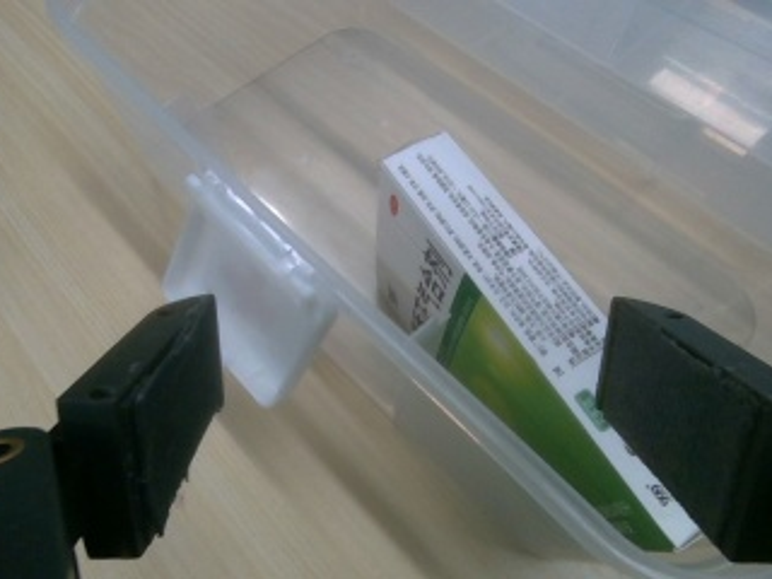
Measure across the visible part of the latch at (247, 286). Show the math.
Physical size ≈ 6.7 cm
Opposite edges: (186, 215), (309, 358)
Size in the image = √((309 − 186)² + (358 − 215)²) = 189 px
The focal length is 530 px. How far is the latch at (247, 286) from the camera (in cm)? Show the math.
Distance from the camera = focal length × physical size ÷ size in the image = 530 × 6.7 ÷ 189 = 18.8 cm
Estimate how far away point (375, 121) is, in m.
0.318
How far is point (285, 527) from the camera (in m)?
0.216
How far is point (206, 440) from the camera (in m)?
0.232
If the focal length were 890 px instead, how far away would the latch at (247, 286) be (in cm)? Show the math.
Distance from the camera = focal length × physical size ÷ size in the image = 890 × 6.7 ÷ 189 = 31.6 cm
